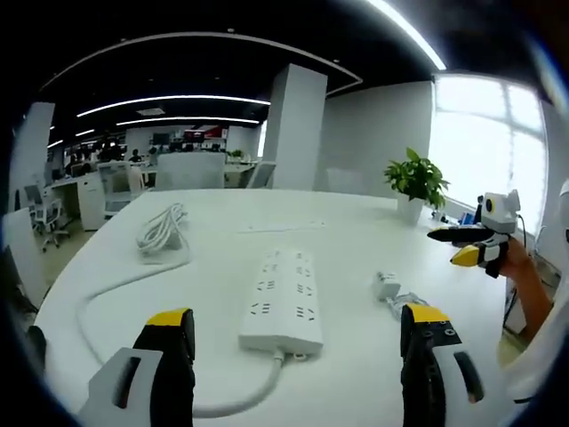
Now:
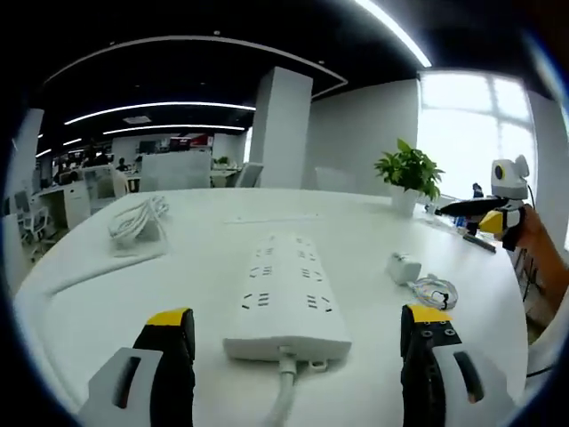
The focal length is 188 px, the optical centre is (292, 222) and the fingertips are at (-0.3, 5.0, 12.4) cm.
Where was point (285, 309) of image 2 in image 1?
[280, 317]
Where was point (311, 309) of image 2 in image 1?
[299, 317]
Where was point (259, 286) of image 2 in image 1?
[263, 297]
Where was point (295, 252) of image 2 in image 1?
[294, 268]
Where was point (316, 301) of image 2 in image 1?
[303, 311]
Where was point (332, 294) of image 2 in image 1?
[317, 307]
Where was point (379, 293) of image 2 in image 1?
[360, 306]
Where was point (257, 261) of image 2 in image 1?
[263, 275]
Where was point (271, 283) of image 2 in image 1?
[272, 296]
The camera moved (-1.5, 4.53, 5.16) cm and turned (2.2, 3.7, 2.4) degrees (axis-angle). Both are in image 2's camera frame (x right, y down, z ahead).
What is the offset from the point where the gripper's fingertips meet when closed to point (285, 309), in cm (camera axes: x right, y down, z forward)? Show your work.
Match in image 1: (280, 317)
Lens distortion: too large to triangulate
Depth ≈ 12.8 cm
Right of the camera ≈ -0.5 cm
Down from the camera ≈ 6.4 cm
Offset = (right, down, depth) - fingertips = (-0.5, 6.4, 12.8) - (-0.3, 5.0, 12.4) = (-0.2, 1.4, 0.4) cm
Is that point where the fingertips would close? maybe
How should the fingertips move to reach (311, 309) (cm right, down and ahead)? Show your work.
Match in image 1: (299, 317)
Lens distortion: small
With the camera's turn undone = (299, 317) rotated by (-2.2, -3.7, -2.4) degrees = (291, 326)
Disparity in x = 291 - 311 = -20 px
Pixels from centre = 291 - 292 = -1 px
Depth = (focal length × move right - pixels from centre × move ahead) / disparity = (188 × (-1.5) - (-1) × 5.16) / (-20) = (-282 - (-5.16)) / (-20) = -276.84 / (-20) = 13.8 cm
Right of the camera ≈ 1.5 cm
Down from the camera ≈ 6.9 cm
Offset = (right, down, depth) - fingertips = (1.5, 6.9, 13.8) - (-0.3, 5.0, 12.4) = (1.8, 1.9, 1.4) cm
Is that point where the fingertips would close? no
